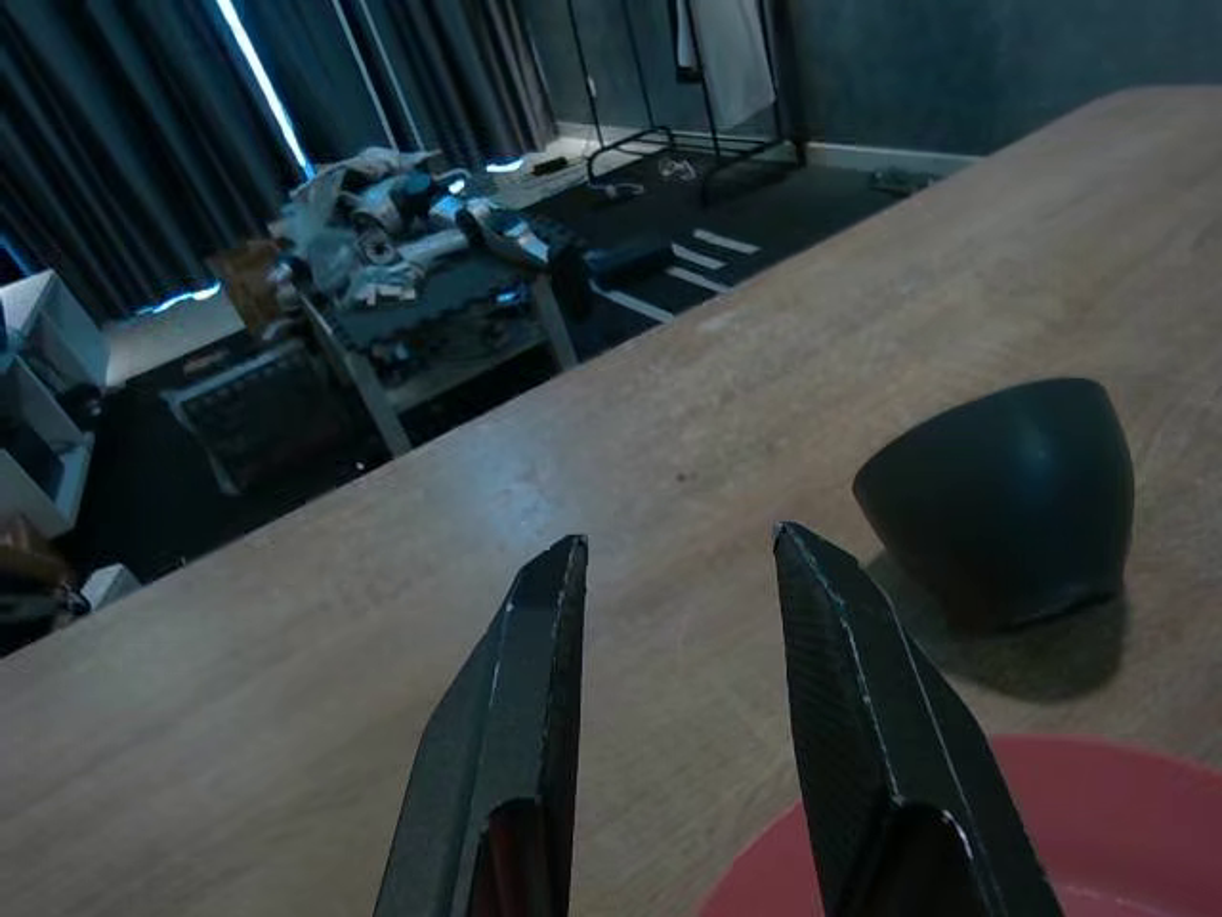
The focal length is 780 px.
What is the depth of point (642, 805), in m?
0.267
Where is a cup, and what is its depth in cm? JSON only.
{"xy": [1003, 497], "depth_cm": 25.7}
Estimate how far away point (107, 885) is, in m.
0.303
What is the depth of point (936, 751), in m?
0.069
